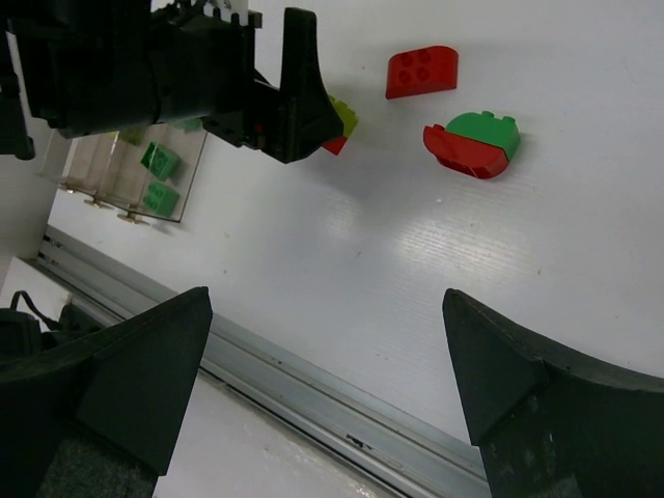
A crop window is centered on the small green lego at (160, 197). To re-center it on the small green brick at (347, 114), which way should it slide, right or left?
right
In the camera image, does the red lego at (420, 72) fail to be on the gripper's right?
no
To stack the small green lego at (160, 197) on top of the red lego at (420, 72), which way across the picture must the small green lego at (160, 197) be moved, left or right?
right
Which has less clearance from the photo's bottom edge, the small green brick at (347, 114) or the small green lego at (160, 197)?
the small green lego
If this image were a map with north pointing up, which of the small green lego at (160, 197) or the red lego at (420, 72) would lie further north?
the red lego
